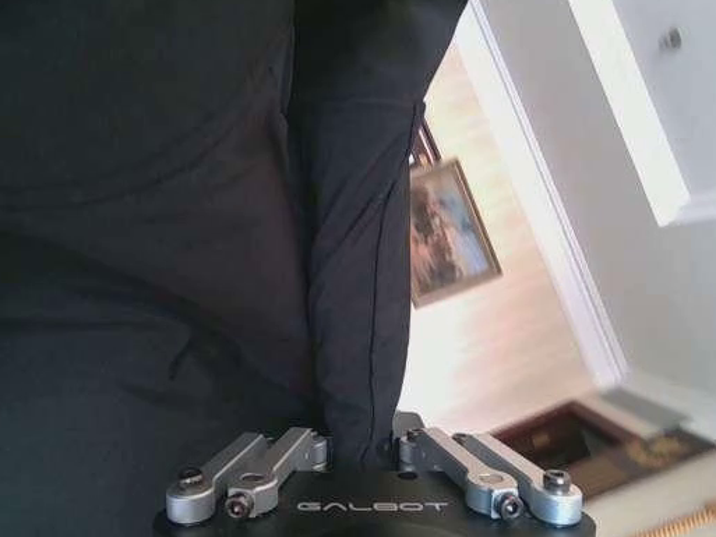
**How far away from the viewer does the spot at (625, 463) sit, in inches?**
Roughly 103.6 inches.

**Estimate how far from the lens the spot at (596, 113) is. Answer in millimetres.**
Somewhere near 2865 millimetres.

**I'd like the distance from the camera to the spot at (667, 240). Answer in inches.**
About 106.7 inches.

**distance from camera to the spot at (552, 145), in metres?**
About 3.479 metres.

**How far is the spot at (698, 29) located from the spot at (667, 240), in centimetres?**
It comes to 94.7 centimetres.

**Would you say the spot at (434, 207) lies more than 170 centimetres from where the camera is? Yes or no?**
yes

